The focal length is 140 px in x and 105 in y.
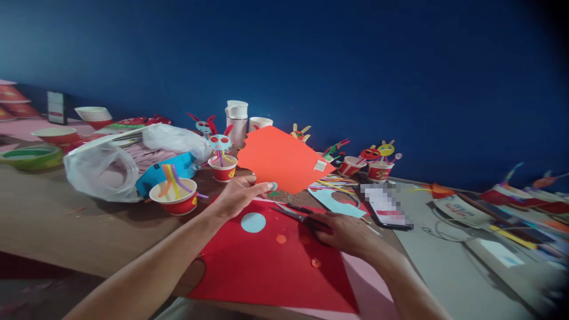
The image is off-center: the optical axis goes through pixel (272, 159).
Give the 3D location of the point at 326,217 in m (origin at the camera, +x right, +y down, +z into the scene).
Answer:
(0.107, 0.152, 0.275)

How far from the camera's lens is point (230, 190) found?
0.220 meters

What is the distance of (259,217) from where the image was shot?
31.7 cm

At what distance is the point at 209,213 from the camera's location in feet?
0.658

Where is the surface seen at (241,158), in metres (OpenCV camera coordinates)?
(-0.062, -0.004, 0.271)

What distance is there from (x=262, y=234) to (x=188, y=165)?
290mm

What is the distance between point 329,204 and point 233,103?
1.491 ft

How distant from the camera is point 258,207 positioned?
342mm

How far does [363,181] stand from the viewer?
0.509m

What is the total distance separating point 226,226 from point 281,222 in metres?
0.118

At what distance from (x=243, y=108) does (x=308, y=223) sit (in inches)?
17.07

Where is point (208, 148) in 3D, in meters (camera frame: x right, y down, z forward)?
(-0.183, -0.041, 0.397)

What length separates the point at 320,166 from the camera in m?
0.260

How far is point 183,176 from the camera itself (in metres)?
0.370

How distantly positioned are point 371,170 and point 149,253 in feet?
2.000

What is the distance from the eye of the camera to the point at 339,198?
41.0 cm

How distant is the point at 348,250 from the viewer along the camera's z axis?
223mm
